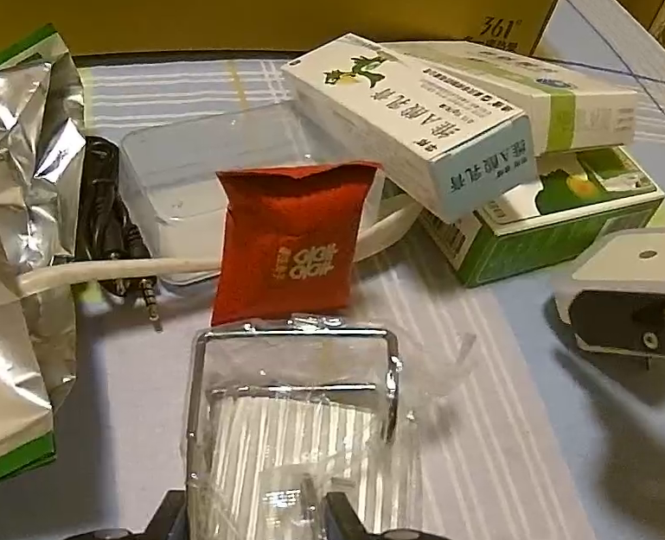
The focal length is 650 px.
camera distance the point at (601, 272) minus the point at (2, 466):
10.0 centimeters
depth of the point at (501, 479):
18.8 centimeters
the point at (161, 341) camera depth:
19.4 centimeters
the point at (461, 337) camera distance:
22.3 centimeters
d(the point at (242, 405), the point at (313, 526)):
3.7 centimeters
the point at (313, 526) depth estimate:
14.9 centimeters
range the point at (2, 466) to the point at (161, 341):
7.9 centimeters
the point at (242, 405) depth (from camera):
16.5 centimeters
